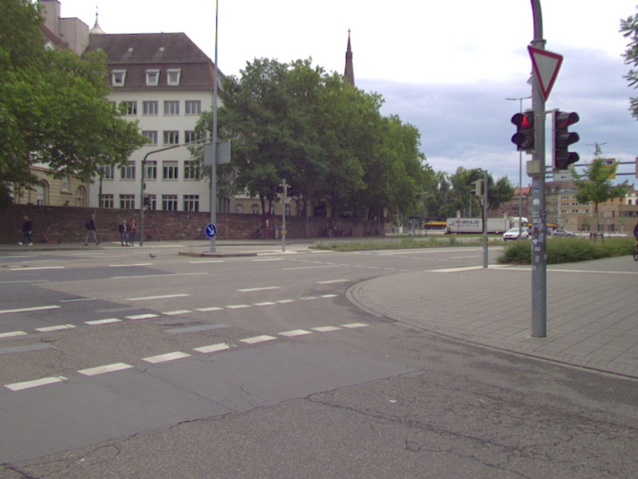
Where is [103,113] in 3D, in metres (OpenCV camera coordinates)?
(-12.54, -7.09, 32.36)

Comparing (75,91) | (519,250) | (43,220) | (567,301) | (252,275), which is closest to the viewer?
(567,301)

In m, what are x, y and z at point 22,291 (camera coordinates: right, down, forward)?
(-5.73, 0.97, 10.89)

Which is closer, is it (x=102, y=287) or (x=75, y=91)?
(x=102, y=287)

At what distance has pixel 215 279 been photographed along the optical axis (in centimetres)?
1407

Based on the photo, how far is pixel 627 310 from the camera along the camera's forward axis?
951 cm

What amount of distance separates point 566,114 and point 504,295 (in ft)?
13.7

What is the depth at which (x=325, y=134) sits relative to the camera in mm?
54947

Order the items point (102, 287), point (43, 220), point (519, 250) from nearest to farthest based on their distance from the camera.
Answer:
point (102, 287), point (519, 250), point (43, 220)

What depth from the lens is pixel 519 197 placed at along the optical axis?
49.0m

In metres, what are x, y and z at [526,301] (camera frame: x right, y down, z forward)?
(3.72, 1.08, 10.53)

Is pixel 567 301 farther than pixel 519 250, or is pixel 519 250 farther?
pixel 519 250

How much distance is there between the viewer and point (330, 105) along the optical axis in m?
58.2

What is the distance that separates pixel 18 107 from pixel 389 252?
777 inches

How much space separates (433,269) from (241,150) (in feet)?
110

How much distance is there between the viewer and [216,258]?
68.7 feet

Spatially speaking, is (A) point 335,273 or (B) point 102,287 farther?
(A) point 335,273

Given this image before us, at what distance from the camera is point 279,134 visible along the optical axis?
49.1 m

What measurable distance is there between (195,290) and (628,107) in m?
19.9

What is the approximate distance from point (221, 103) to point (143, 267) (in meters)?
39.5

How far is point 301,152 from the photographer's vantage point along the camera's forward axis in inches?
2000

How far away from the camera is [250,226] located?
170 feet

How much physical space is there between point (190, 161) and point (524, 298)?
44.2 meters
